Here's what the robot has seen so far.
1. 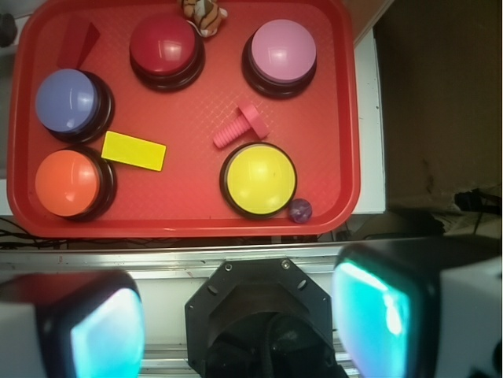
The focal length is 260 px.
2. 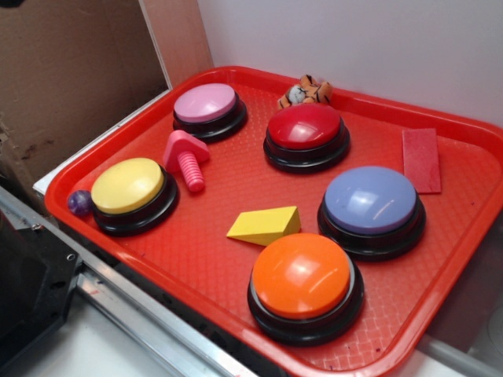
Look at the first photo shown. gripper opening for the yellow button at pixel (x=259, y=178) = 80 millimetres
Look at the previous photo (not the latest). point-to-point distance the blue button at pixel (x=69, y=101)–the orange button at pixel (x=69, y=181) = 84 millimetres
